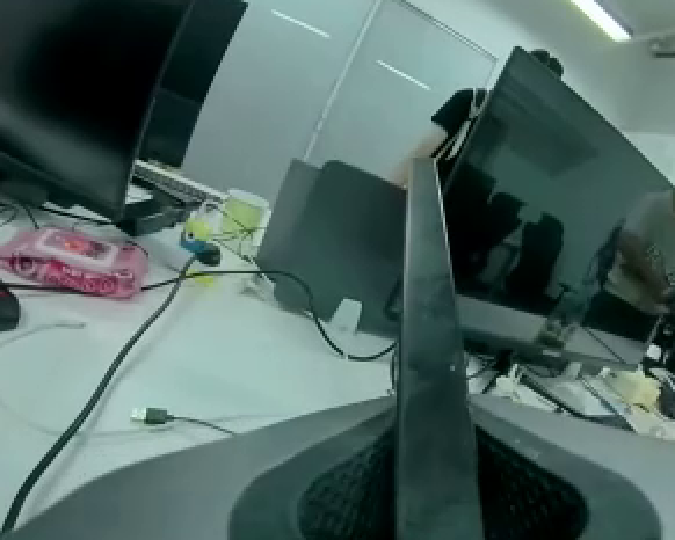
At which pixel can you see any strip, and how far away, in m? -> 423,504, 0.07 m
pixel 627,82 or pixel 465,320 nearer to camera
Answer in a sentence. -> I'd say pixel 465,320.
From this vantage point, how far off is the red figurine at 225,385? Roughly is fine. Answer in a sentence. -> I can't answer that: there isn't a red figurine in the photo.
